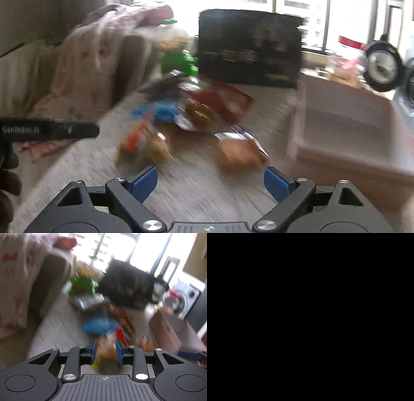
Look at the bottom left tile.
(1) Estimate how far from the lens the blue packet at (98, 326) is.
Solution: It's roughly 27 cm from the lens.
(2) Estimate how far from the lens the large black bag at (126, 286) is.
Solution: It's roughly 43 cm from the lens.
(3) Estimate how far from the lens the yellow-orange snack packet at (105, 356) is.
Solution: It's roughly 22 cm from the lens.
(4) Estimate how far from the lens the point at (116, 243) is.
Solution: It's roughly 216 cm from the lens.
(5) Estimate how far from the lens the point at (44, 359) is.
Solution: It's roughly 8 cm from the lens.
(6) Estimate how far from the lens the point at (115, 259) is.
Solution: It's roughly 38 cm from the lens.
